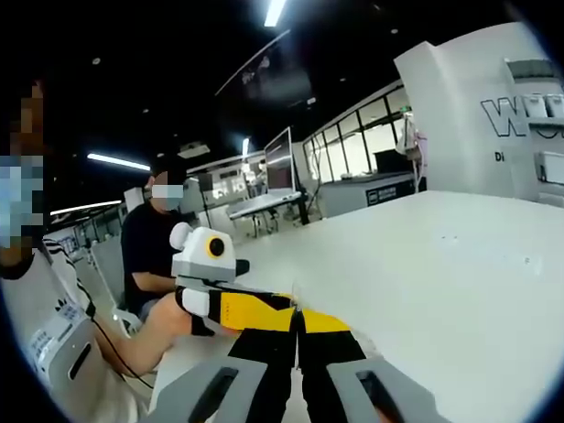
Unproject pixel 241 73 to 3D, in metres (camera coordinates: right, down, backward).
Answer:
(-0.191, -0.624, -0.704)

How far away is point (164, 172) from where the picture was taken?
682 mm

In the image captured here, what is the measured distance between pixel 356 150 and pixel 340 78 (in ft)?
6.501

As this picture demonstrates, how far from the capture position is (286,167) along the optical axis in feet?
2.388

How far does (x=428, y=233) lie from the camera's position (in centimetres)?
40.1

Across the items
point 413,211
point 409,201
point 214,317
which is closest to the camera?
point 214,317

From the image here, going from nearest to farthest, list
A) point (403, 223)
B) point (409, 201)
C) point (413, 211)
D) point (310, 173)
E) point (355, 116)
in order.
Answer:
point (403, 223) < point (413, 211) < point (409, 201) < point (355, 116) < point (310, 173)

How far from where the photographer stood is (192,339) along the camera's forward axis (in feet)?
0.750

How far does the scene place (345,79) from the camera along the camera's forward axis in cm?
299.6

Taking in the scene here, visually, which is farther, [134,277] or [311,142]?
[311,142]

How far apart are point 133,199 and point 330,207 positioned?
5428mm

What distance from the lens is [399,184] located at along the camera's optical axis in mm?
2306

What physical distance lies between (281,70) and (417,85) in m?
2.689

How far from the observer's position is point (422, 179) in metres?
2.297

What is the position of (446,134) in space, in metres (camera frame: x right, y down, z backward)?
(2.148, -1.078, -1.734)

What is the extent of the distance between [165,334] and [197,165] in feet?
18.625

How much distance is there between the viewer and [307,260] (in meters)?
0.451

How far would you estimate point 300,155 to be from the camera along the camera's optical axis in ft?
17.681

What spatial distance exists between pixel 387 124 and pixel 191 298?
14.286ft

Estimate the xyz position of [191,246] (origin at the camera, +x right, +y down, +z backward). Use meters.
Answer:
(-0.094, 0.035, -0.185)

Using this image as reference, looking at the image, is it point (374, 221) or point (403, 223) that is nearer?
point (403, 223)

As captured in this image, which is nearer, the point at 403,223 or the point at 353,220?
the point at 403,223

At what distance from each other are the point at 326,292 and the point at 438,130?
9.318ft
